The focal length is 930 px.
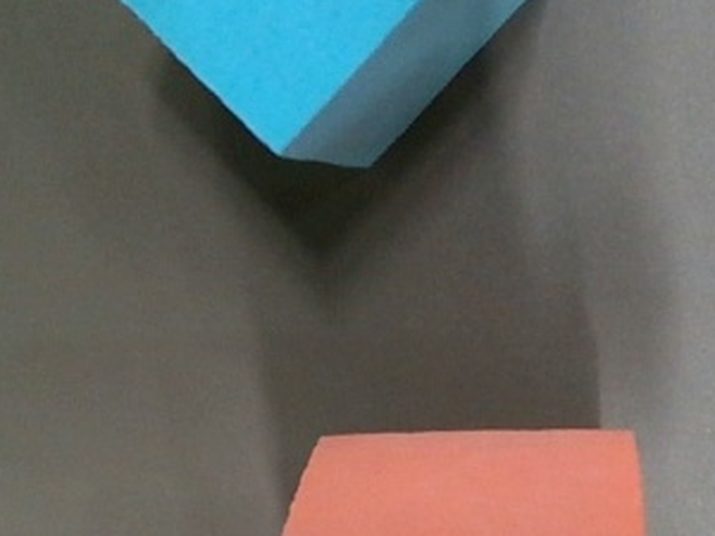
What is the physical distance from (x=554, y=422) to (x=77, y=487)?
116 mm

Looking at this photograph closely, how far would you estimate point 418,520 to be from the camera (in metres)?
0.15

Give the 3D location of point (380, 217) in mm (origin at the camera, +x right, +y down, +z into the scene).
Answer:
(6, -11, 211)

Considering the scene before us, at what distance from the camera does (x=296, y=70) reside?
15.3 cm

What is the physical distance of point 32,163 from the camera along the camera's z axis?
0.23 m

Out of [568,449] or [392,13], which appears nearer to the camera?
[392,13]

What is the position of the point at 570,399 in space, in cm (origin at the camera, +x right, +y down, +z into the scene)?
(4.7, 2.9, 20.1)

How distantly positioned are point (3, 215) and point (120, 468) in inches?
2.59

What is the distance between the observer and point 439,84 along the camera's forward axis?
19.8 centimetres

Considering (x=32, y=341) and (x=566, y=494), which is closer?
(x=566, y=494)

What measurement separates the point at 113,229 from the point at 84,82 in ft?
0.11

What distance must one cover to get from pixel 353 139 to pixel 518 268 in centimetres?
4.8

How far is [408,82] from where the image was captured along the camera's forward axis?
0.580ft

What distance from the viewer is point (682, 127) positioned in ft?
0.63

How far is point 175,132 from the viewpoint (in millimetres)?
223

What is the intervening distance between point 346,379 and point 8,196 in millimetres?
92

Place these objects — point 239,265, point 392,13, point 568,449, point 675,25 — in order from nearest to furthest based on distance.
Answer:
point 392,13 < point 568,449 < point 675,25 < point 239,265

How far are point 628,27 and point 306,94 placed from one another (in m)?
0.08

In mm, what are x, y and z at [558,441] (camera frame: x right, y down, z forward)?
(38, 33, 171)

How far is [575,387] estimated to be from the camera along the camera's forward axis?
0.20m

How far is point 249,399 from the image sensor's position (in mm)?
222

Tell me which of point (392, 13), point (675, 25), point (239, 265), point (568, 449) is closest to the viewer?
point (392, 13)

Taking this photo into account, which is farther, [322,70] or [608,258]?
[608,258]
